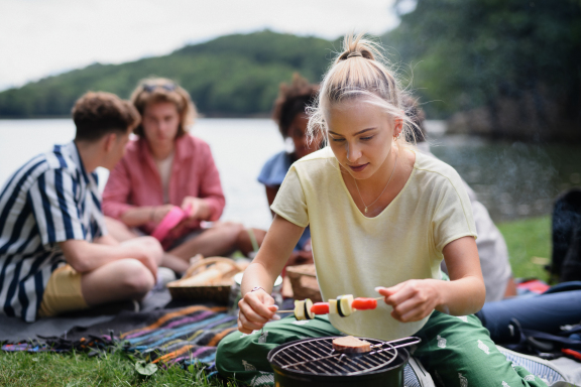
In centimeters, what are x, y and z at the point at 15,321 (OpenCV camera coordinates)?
(-185, 87, 330)

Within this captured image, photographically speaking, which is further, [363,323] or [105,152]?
[105,152]

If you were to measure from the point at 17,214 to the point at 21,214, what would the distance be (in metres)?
0.02

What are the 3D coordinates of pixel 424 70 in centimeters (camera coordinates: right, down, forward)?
(753, -696, 2742)

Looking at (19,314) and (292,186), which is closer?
(292,186)

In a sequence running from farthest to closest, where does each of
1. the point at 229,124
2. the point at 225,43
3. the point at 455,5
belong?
the point at 225,43 → the point at 229,124 → the point at 455,5

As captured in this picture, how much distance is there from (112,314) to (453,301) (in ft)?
8.82

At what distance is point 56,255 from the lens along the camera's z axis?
351 cm

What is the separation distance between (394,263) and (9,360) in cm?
213

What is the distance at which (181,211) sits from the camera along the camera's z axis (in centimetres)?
463

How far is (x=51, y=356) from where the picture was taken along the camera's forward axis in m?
2.75

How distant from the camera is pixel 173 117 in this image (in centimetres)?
493

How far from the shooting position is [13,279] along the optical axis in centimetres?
333

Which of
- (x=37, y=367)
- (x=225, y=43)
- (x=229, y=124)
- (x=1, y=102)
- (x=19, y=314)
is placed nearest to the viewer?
(x=37, y=367)

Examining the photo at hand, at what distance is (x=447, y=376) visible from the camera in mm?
2114

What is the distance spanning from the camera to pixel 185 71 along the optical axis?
40076 mm

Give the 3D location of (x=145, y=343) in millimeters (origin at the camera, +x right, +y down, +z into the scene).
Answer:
(-880, 910, 2976)

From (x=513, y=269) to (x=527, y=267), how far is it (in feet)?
0.43

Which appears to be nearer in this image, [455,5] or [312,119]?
[312,119]

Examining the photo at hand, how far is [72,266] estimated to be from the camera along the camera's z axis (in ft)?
10.9

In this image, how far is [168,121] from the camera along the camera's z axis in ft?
16.1

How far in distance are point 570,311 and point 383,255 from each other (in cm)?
154

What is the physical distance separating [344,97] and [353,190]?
0.50 m
